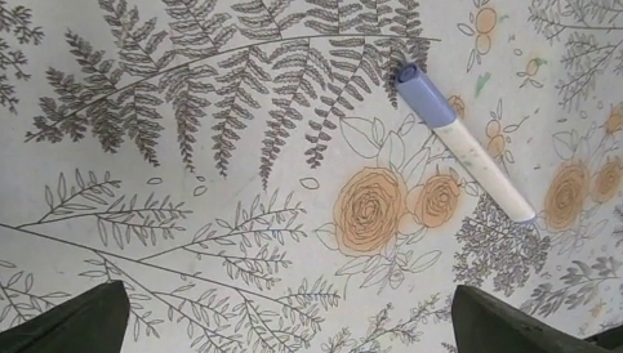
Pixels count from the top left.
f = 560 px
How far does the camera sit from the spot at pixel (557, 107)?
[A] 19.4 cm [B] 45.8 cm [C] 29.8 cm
C
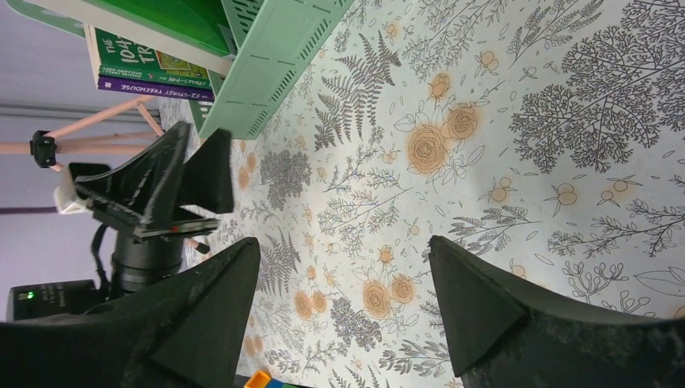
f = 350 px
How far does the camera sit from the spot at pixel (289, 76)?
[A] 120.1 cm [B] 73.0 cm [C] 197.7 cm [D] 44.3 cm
D
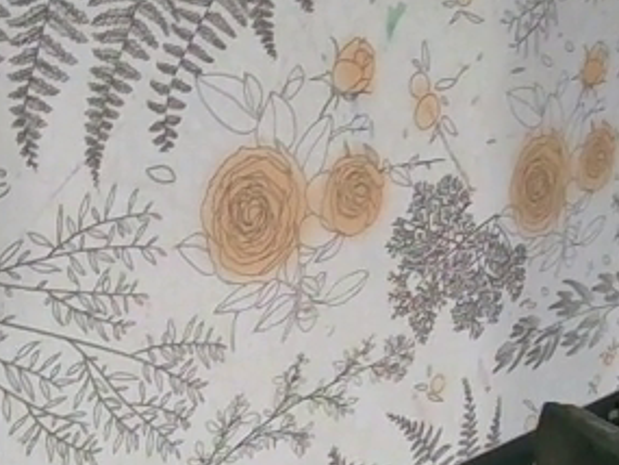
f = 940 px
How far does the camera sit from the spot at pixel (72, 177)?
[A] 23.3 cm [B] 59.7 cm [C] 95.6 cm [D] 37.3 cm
A
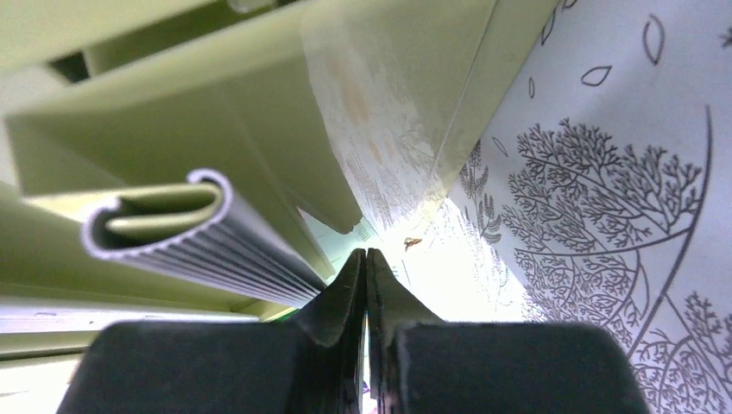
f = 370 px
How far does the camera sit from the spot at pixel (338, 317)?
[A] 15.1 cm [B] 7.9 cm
B
